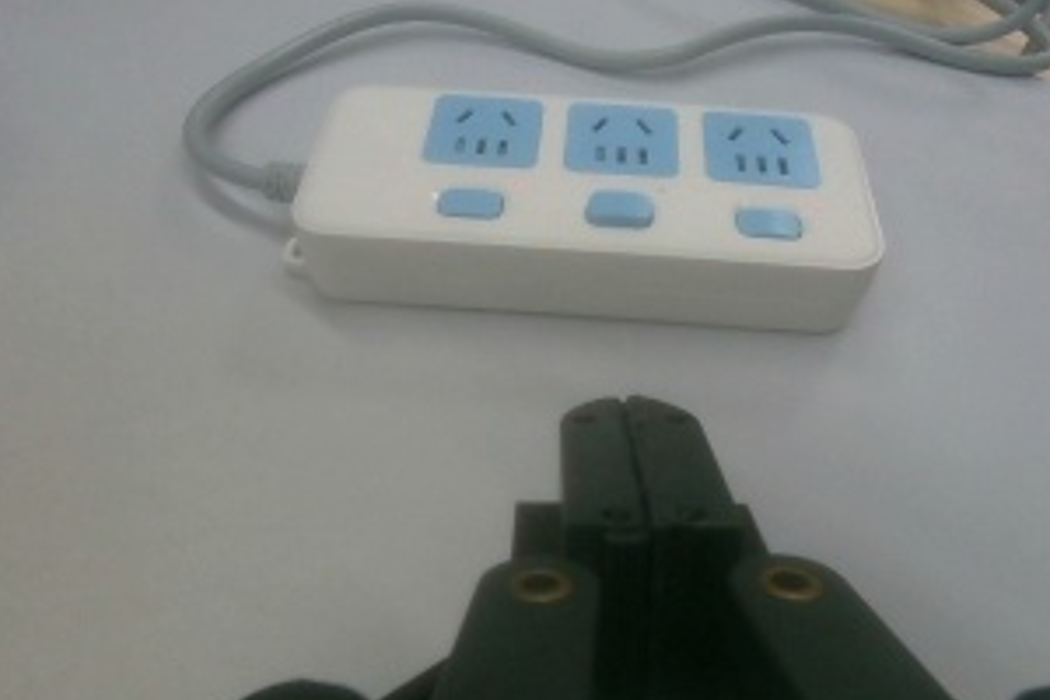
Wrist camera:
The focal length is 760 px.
Input: what is distance of the white power strip at column 663, row 211 to the camera
Measure in centimeters. Use a full sentence.
Output: In this image, the depth of the white power strip at column 663, row 211 is roughly 21.6 cm.
Input: Measure longest side of the white power strip at column 663, row 211. Measure in centimeters. Use a full sentence.
Output: The overall length of the white power strip at column 663, row 211 works out to 16.3 cm.
